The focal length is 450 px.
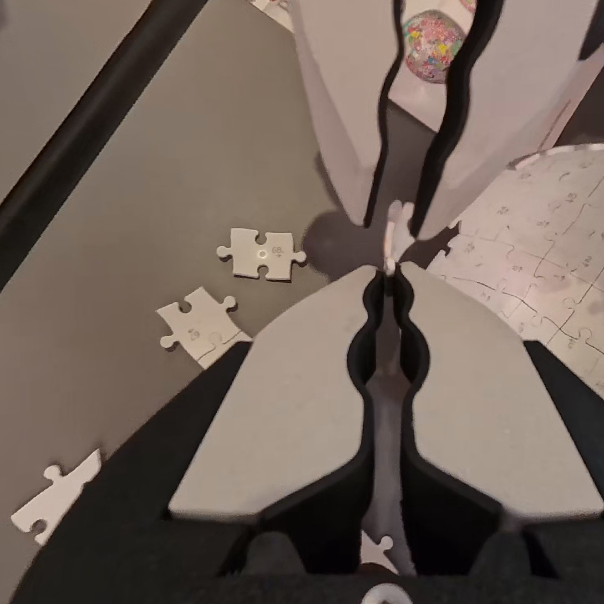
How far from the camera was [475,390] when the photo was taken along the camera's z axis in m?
0.078

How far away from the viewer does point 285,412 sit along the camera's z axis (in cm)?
8.1

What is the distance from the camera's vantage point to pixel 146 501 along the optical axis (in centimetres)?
7.0

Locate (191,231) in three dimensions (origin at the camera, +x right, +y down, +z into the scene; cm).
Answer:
(-5.2, -3.5, 23.9)

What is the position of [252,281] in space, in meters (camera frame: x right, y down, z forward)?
(-0.022, -0.010, 0.234)

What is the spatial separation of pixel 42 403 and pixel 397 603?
215 millimetres

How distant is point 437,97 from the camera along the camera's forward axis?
0.819 feet

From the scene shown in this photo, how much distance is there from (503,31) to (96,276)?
0.675 feet

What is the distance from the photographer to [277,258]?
23.3 cm

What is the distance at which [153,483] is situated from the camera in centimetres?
7.3

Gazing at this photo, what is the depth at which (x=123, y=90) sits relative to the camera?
0.835 ft

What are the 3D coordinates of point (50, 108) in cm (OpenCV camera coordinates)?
(-12.0, -9.6, 25.3)

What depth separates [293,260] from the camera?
0.233 metres

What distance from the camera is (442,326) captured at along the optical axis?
0.095m
